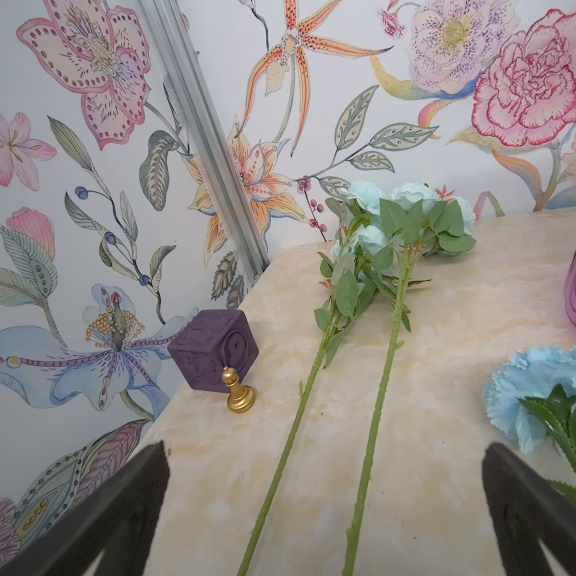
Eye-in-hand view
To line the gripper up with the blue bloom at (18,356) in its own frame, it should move 25.6 cm left and 8.6 cm down.
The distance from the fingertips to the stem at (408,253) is 26.8 cm.
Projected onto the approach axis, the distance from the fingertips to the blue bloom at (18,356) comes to 15.1 cm.
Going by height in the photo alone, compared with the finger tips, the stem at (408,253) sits higher.
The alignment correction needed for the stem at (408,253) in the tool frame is 8.6 cm right and 4.0 cm down.
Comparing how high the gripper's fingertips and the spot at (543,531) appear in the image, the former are higher.
